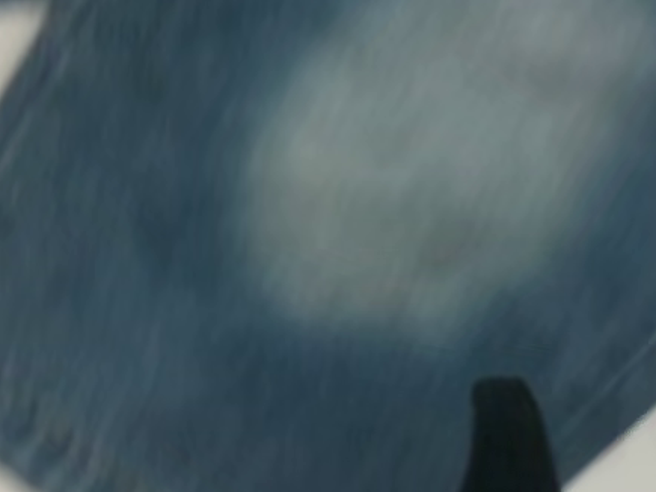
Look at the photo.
Q1. Calculate the distance from the surface at <293, 282> to the surface at <374, 58>.
A: 2.7 inches
B: 1.4 inches
A1. A

Q2. How much distance separates the camera from the surface at <377, 319>?
A: 43.4 inches
B: 10.4 inches
C: 88.8 inches
D: 21.2 inches
A2. B

Q3. How far from the camera would you say the surface at <293, 282> is?
A: 10.4 inches
B: 7.4 inches
A3. A

Q4. I'd like to know the distance between the surface at <323, 403> and the surface at <377, 319>.
A: 1.8 inches
B: 1.1 inches
A4. B

Q5. how about the surface at <374, 58>, is it farther than 5 inches from the camera
A: No
B: Yes
A5. B

Q6. Let me check the distance from the surface at <391, 365> to the surface at <174, 136>.
A: 3.5 inches
B: 5.7 inches
C: 2.2 inches
D: 1.3 inches
A6. A

